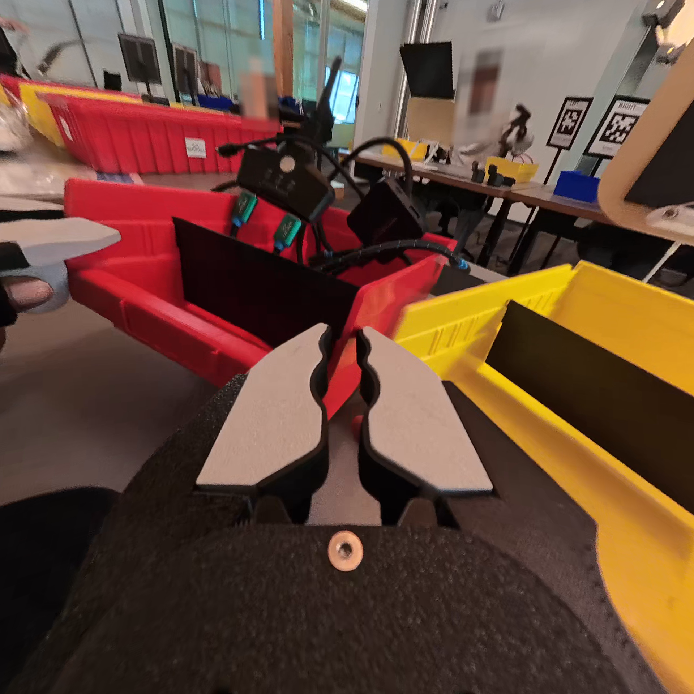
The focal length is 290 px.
the spot at [400, 206] camera distance: 248mm.
the spot at [30, 481] range from camera: 178mm.
straight-line distance the spot at [403, 119] to the spot at [400, 206]: 5525mm.
sensor-to-spot at [410, 134] distance: 1881mm.
line length the spot at [30, 481] to the spot at [692, 408]: 422mm.
camera proximity the spot at [46, 132] vs the spot at [692, 408]: The spot at [692, 408].
depth margin the spot at [403, 119] over the spot at [497, 438]: 4440mm.
